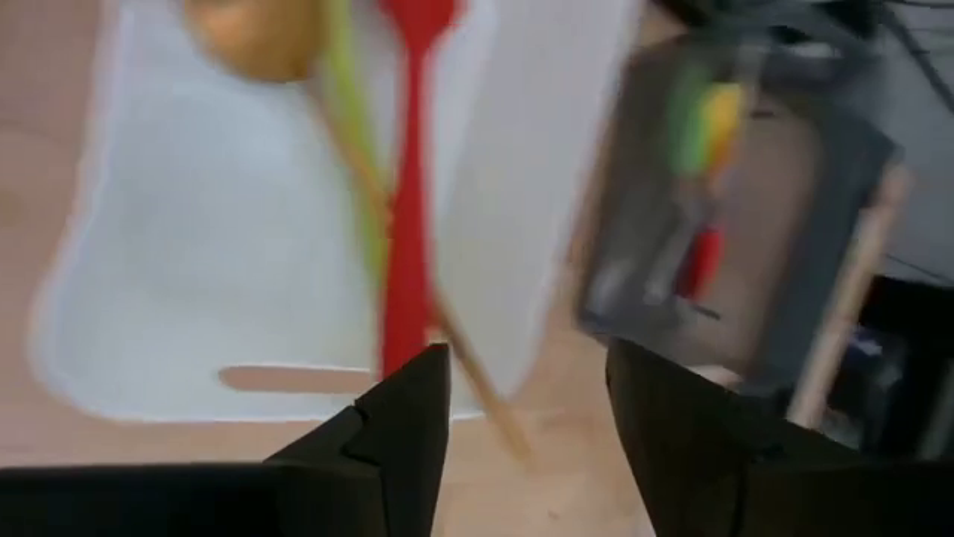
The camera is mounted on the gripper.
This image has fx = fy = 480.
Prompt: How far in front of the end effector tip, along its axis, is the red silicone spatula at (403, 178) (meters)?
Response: 0.07

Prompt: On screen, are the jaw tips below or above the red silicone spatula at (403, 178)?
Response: below

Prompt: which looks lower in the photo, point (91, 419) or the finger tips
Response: point (91, 419)

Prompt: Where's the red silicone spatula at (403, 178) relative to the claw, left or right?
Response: left

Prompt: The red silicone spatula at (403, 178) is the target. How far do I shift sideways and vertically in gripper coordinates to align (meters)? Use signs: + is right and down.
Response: (-0.04, -0.03)

